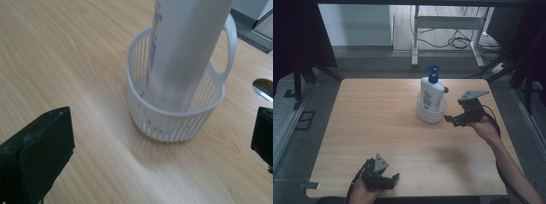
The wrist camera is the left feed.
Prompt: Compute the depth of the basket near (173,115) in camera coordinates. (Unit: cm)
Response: The distance from the camera to the basket near (173,115) is 18.8 centimetres.

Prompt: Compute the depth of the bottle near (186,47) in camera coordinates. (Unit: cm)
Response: The distance from the camera to the bottle near (186,47) is 15.0 centimetres.

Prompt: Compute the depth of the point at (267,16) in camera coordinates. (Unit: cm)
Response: The distance from the camera to the point at (267,16) is 142.9 centimetres.

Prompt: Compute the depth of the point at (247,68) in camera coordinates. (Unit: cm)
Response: The distance from the camera to the point at (247,68) is 32.4 centimetres.

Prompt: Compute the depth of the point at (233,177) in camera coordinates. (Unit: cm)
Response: The distance from the camera to the point at (233,177) is 22.1 centimetres.

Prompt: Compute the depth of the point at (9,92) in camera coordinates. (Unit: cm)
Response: The distance from the camera to the point at (9,92) is 29.3 centimetres.

